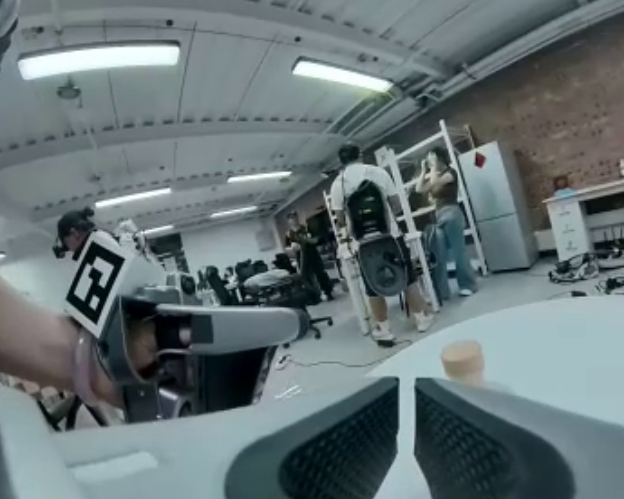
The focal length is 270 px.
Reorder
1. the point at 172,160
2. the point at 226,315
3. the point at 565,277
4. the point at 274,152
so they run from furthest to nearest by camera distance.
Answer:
the point at 274,152
the point at 172,160
the point at 565,277
the point at 226,315

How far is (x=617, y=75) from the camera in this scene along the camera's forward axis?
128.4 cm

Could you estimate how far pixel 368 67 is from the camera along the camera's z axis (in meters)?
2.890

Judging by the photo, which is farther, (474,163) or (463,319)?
(474,163)

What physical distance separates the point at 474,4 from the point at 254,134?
123.81 inches

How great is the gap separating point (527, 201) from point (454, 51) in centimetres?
212.7

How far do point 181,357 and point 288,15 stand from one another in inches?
102.83

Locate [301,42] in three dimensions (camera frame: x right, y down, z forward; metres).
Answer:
(-0.230, -1.976, 2.344)

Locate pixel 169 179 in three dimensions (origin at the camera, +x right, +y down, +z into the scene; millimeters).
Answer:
(-2618, -1204, 4951)

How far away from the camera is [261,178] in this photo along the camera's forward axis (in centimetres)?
516.2

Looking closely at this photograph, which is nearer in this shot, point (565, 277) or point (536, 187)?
point (565, 277)

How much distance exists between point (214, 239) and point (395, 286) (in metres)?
4.491

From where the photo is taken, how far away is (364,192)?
1.905 m

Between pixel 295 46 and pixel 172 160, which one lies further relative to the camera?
pixel 172 160

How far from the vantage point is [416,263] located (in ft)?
7.610

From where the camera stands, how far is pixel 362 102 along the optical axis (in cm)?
362.8

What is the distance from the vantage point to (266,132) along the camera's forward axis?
387.9 centimetres

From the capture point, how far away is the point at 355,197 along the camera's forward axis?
1.929 meters

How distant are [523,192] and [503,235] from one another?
65.3 cm

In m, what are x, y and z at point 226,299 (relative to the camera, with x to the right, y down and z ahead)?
(-1.338, 0.762, 4.413)

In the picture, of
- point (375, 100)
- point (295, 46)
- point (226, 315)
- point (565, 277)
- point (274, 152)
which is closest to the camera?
point (226, 315)

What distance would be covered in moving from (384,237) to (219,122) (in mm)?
2885

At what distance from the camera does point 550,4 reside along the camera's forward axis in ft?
4.982
